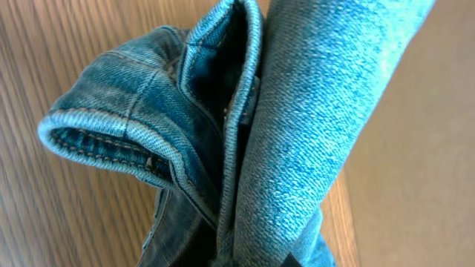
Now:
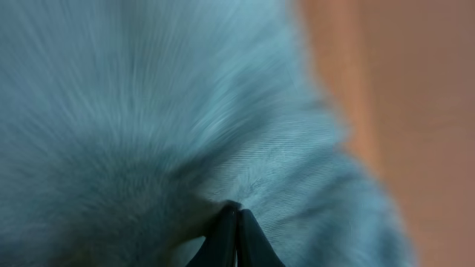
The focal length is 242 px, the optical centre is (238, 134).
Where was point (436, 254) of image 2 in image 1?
out of view
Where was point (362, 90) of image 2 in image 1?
[347, 174]
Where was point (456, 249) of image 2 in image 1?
out of view
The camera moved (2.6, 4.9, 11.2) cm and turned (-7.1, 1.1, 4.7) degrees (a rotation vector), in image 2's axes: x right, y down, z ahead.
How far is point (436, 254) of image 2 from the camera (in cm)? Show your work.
Match in image 1: out of view, so can't triangulate
Depth ≈ 26.4 cm
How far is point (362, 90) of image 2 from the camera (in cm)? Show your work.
Match in image 1: (347, 174)
Lens distortion: small
Without the rotation = (347, 174) rotated by (7.1, -1.1, -4.7) degrees = (342, 135)
Disparity in y = 135 − 90 = 45 px
Pixels from centre = 135 − 134 = 1 px
Depth = (focal length × move down − pixels from centre × move ahead) / disparity = (242 × 4.9 − 1 × 11.2) / 45 = (1185.8 − 11.2) / 45 = 1174.6 / 45 = 26.1 cm
